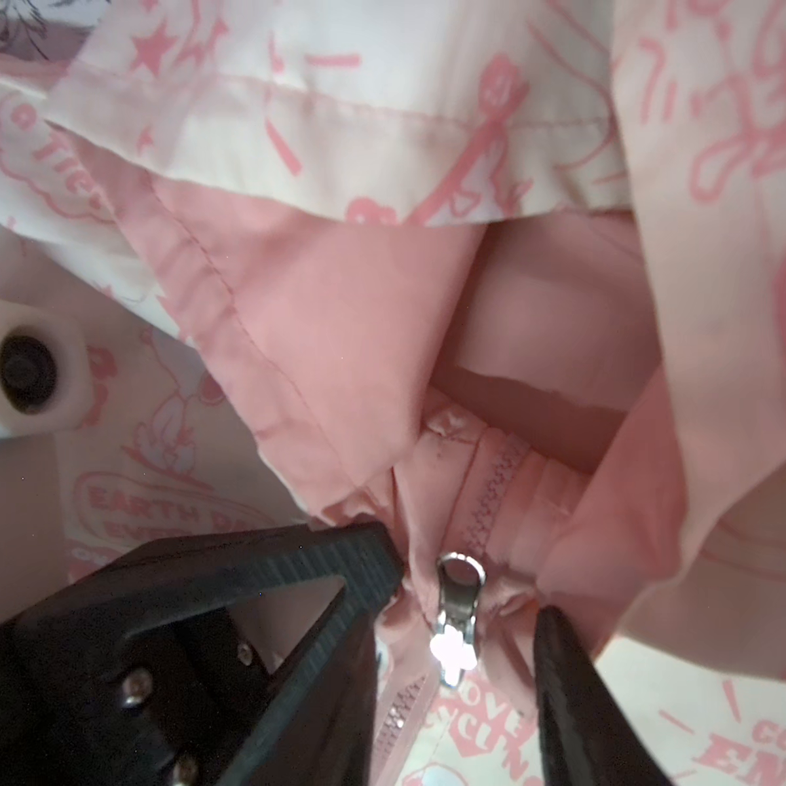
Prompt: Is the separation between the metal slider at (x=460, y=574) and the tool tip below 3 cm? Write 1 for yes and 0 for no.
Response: 1

